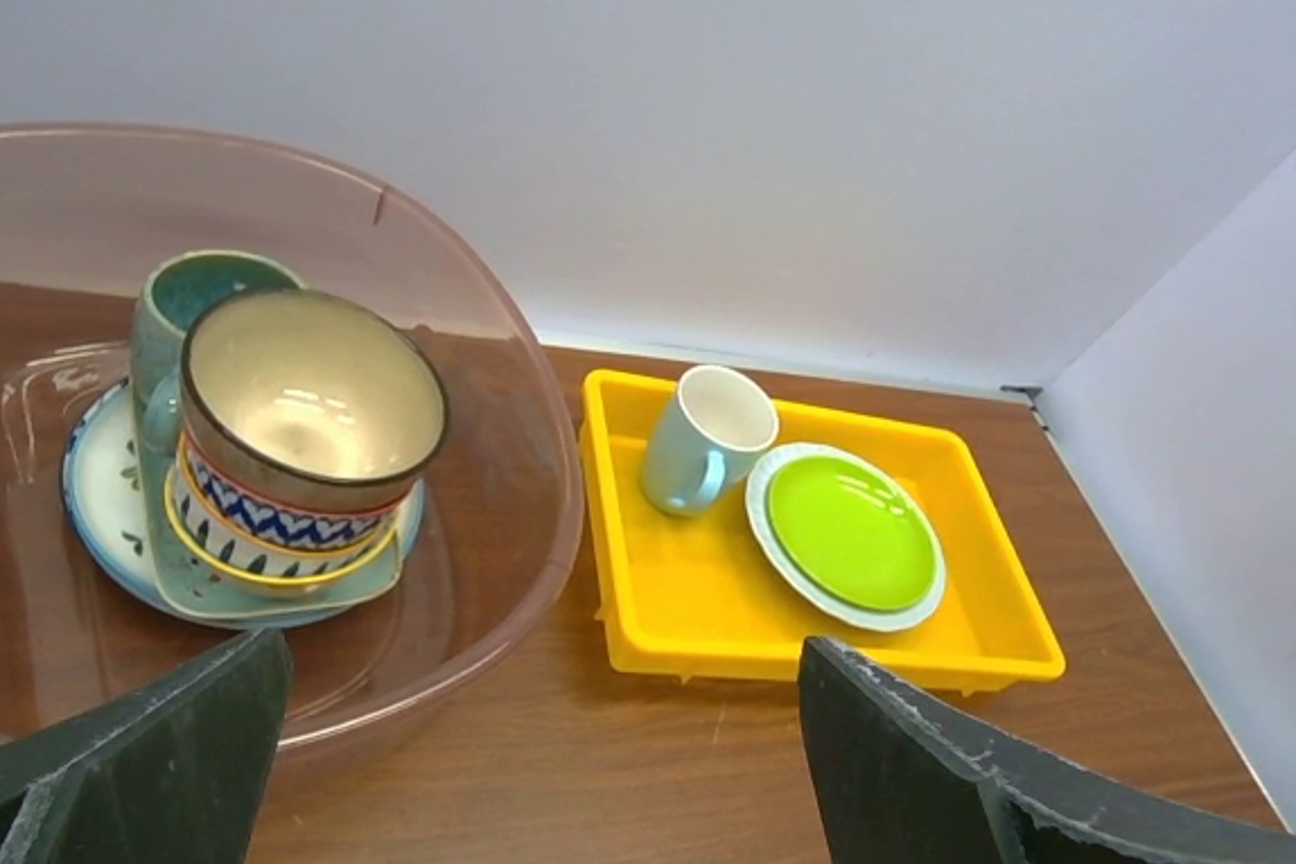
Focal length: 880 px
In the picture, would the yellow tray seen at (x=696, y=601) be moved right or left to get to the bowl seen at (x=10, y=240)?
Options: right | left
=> left
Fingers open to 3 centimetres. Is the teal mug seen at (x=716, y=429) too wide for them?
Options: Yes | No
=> Yes
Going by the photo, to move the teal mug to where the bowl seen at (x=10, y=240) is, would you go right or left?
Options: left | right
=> left
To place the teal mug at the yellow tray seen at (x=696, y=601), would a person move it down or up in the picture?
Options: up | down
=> down
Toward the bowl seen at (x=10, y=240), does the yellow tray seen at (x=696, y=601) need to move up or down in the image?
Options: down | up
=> up
